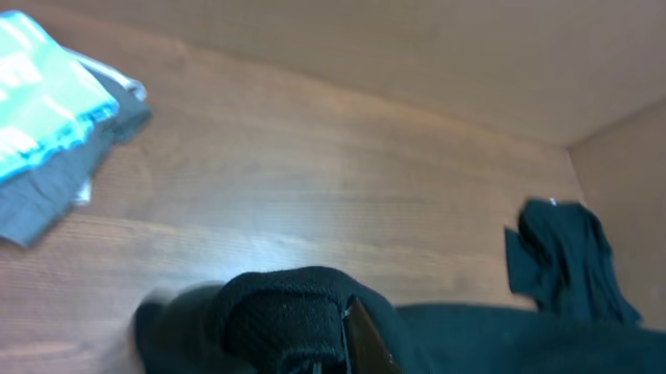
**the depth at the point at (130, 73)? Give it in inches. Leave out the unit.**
22.9

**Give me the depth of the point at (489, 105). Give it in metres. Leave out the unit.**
0.841

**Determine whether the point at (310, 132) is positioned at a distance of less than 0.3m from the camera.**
no

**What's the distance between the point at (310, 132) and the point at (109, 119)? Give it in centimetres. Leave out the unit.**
34.2

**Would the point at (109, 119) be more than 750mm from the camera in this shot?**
no

